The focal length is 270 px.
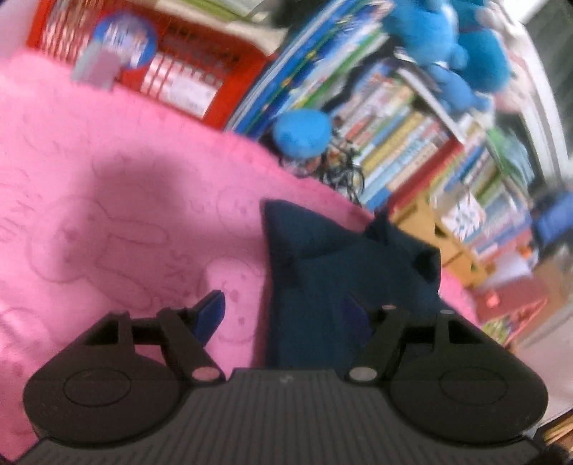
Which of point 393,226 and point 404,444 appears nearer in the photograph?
point 404,444

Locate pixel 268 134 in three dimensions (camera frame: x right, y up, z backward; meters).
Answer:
(-0.024, 0.134, -0.352)

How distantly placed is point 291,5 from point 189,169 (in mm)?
224

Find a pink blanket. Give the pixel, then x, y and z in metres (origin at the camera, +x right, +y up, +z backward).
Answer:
(107, 179), at (-0.143, 0.042, -0.180)

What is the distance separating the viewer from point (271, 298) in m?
0.211

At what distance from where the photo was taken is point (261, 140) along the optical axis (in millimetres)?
357

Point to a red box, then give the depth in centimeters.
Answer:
[186,72], 26.3 centimeters

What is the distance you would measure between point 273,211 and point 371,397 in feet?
0.766

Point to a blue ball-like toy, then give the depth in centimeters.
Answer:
(301, 132), 31.2 centimeters

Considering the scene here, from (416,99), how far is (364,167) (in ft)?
0.516

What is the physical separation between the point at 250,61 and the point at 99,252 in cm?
25.2

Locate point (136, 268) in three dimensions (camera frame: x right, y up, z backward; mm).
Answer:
(-98, -24, -158)

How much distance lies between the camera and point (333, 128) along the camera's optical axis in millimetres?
381

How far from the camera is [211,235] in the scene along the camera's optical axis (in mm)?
218

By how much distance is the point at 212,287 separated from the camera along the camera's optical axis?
188mm

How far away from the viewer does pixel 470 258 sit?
1.939 ft

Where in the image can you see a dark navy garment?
(322, 265)

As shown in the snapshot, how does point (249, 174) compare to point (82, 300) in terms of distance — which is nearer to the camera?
point (82, 300)

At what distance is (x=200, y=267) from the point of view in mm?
193

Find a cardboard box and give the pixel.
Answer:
(441, 243)

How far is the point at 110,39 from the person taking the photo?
210mm
